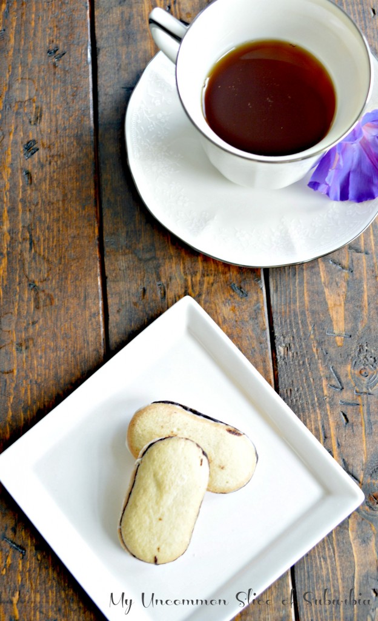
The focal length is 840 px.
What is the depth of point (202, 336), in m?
0.399
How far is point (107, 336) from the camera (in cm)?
40.6
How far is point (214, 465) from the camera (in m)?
0.375
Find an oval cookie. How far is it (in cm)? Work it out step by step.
Position in the image: (202, 432)
Endpoints: (135, 412), (254, 468)
Size in the image = √((254 − 135)² + (468 − 412)²) = 132 px
True size ≈ 5.8 cm
Depth = focal length × true size / size in the image = 840 × 5.8 / 132 = 36.9 cm
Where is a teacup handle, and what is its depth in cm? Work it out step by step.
Position in the image: (166, 31)
Endpoints: (156, 6), (175, 62)
Size in the image = √((175 − 156)² + (62 − 6)²) = 59 px
True size ≈ 2.5 cm
Depth = focal length × true size / size in the image = 840 × 2.5 / 59 = 35.6 cm
